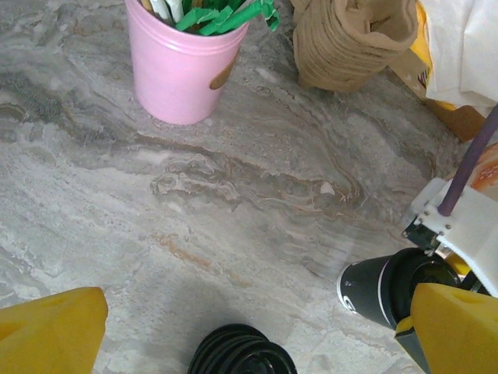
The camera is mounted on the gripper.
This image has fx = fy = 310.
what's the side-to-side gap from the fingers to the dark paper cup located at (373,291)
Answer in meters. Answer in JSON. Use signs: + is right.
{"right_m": 0.115}
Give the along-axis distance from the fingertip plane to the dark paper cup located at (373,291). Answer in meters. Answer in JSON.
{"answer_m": 0.158}
